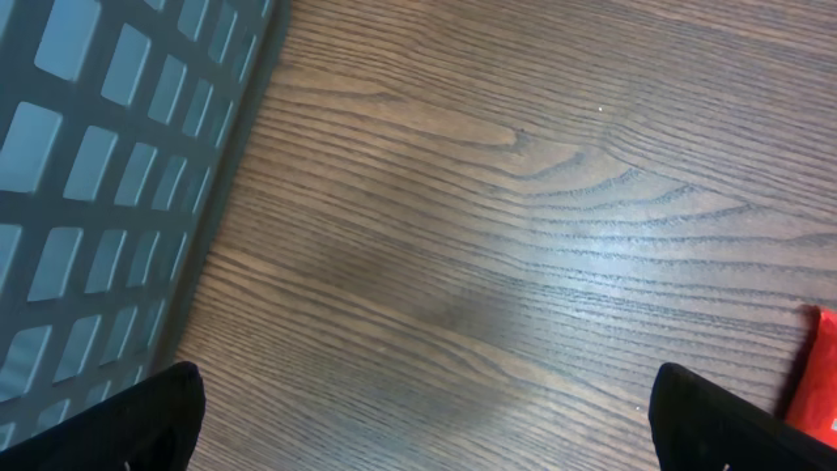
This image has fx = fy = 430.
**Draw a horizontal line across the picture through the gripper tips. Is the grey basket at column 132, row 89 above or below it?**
above

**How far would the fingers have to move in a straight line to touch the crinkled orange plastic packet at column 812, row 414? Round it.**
9 inches

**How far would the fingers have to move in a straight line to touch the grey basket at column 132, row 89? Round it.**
6 inches

